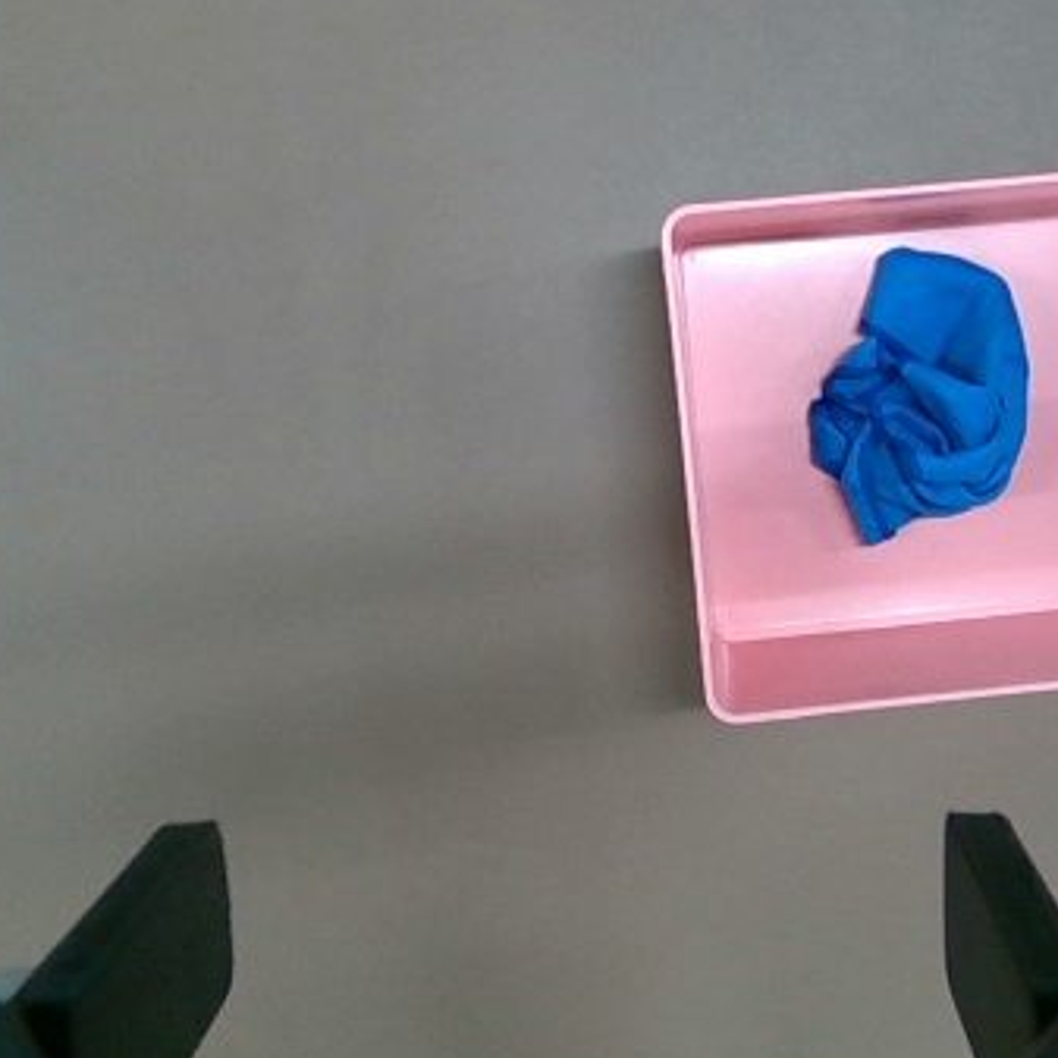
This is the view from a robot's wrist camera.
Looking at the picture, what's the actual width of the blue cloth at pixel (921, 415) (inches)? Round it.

Maybe 4 in.

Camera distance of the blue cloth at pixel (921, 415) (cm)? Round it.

That's 60 cm.

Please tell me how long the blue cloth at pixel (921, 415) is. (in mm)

Around 153 mm long.

